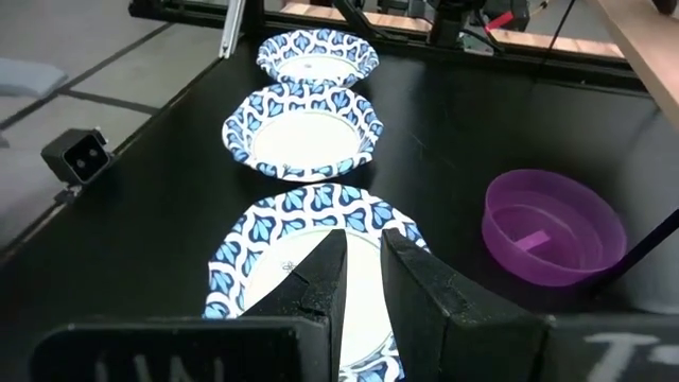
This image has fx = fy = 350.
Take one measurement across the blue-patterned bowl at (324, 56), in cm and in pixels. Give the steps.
Actual size ≈ 18.4 cm
Edge pixels: (258, 52), (378, 60)
Apparent size = √((378 - 258)² + (60 - 52)²) = 120 px
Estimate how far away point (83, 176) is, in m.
0.38
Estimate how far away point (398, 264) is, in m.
0.09
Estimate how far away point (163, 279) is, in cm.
31.1
